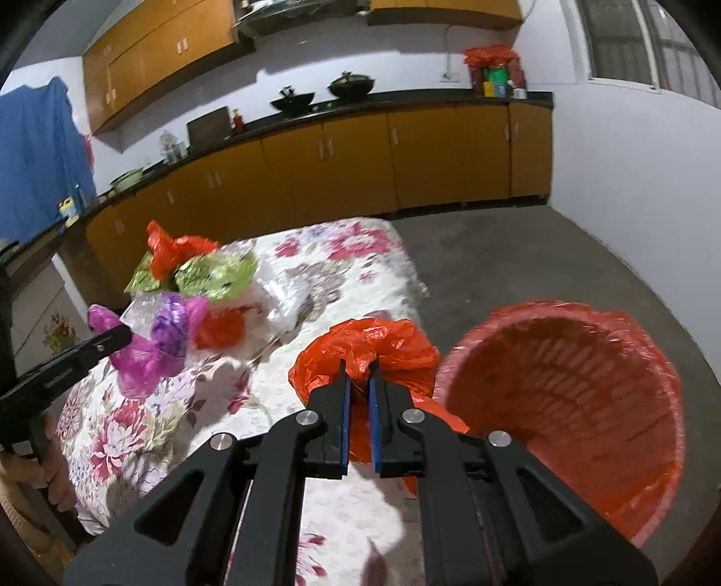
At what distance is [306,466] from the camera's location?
0.065 meters

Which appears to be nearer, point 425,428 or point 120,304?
point 425,428

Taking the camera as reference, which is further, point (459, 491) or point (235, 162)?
point (235, 162)

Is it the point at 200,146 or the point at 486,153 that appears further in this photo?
the point at 200,146

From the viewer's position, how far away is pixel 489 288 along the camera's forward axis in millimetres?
1078

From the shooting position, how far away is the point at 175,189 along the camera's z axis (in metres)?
1.538

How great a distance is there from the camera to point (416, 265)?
131.0cm

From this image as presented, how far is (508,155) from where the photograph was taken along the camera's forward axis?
1472mm

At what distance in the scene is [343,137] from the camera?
1.443 m

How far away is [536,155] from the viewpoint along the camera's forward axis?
1.447 metres

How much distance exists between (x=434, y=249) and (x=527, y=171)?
3.236 feet

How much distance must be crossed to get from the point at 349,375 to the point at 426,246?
1.410 metres

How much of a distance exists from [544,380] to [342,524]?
11.55 inches

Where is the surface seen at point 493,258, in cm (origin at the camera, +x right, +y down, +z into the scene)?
(65.5, -17.1, 125.3)

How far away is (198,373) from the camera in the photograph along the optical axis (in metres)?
0.274

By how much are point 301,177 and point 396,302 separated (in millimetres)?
1500

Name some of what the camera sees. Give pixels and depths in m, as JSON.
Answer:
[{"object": "red basket", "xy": [563, 405], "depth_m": 0.284}, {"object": "grey floor", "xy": [518, 262], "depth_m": 1.186}, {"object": "orange plastic bag", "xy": [379, 351], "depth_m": 0.124}]

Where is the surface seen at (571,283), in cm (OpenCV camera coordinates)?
(94.9, -4.1, 98.7)
